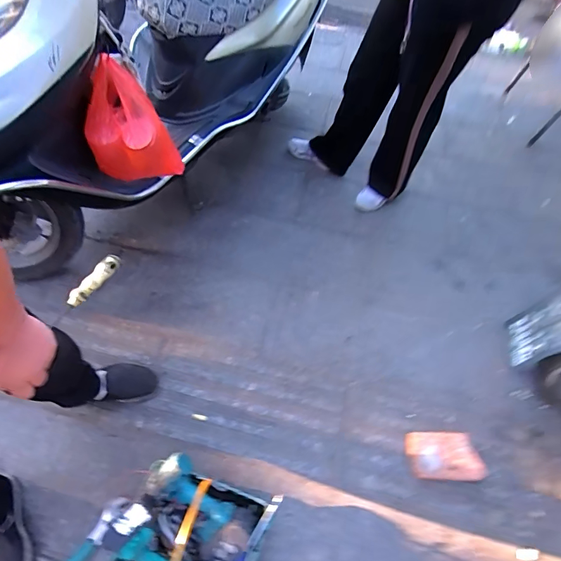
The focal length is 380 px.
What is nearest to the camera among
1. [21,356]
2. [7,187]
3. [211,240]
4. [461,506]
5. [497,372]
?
[21,356]

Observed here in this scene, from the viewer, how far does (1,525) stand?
87.7 centimetres

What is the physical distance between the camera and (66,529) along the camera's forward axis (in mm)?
936

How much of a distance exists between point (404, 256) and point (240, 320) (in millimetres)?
686

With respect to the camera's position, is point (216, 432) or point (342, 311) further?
point (342, 311)

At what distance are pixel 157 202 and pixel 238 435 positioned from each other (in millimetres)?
902

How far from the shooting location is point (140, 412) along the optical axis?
42.85 inches

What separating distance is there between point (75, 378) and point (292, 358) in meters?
0.61

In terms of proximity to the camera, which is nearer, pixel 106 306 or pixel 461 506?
pixel 461 506

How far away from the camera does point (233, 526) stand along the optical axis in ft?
2.75

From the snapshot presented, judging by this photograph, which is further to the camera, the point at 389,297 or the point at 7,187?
the point at 389,297

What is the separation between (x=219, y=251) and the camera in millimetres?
1425

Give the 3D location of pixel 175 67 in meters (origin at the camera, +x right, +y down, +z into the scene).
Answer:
(-0.356, -0.718, 1.281)

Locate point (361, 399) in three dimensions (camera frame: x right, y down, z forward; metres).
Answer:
(0.244, 0.361, 1.142)

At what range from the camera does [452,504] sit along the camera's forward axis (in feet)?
3.35

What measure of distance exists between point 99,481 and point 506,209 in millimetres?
1723

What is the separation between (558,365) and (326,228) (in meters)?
0.86

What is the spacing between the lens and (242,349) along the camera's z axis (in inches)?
47.75

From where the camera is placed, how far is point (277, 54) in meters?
1.35

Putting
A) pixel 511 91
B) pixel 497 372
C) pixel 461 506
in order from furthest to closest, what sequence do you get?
pixel 511 91 > pixel 497 372 > pixel 461 506

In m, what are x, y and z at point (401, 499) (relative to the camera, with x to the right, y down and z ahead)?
(0.323, 0.587, 1.008)

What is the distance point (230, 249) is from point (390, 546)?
3.409ft

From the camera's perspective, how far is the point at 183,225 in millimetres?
1457
